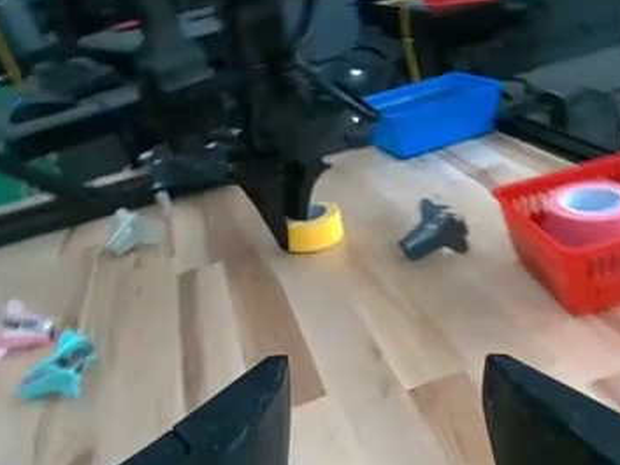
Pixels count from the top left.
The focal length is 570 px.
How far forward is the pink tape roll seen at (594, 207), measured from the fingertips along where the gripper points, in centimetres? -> Something like 29 centimetres.
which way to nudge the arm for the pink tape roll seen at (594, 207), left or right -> Looks like right.
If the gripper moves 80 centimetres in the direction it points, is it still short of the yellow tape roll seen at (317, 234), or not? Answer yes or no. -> No
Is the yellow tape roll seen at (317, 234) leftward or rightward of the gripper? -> Looks like left.
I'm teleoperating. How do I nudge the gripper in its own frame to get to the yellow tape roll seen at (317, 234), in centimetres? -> The gripper should go 3 centimetres to the left, 9 centimetres down and 40 centimetres forward.
